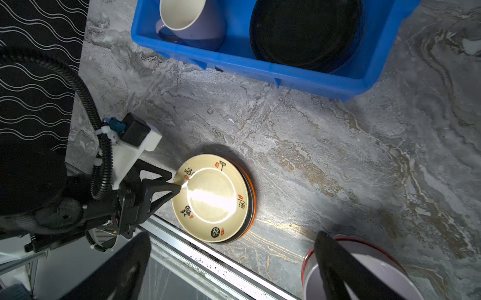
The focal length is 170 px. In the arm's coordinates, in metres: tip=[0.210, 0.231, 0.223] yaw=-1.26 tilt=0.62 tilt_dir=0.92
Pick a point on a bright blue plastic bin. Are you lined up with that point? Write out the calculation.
Bright blue plastic bin: at (329, 86)
Spot straight below the gripper: (276, 179)
Offset right in the picture ~ 0.070 m
Offset up in the picture ~ 0.112 m
Picture right, in the arm's axes = (cos(yaw), sin(yaw)) = (cos(-1.26), sin(-1.26)) = (0.306, -0.952)
Picture up, in the arm's axes = (-sin(yaw), cos(yaw)) = (0.952, 0.306)
Move = offset right * picture right + offset up * picture up = 0.070 * (0.306, -0.952) + 0.112 * (0.952, 0.306) = (0.128, -0.032) m
New position = tip + move = (0.210, 0.231) + (0.128, -0.032) = (0.338, 0.199) m
Length of the move = sqrt(0.128**2 + (-0.032)**2) = 0.132 m
Lined up (within 0.02 m)? 0.132 >= 0.02, so no
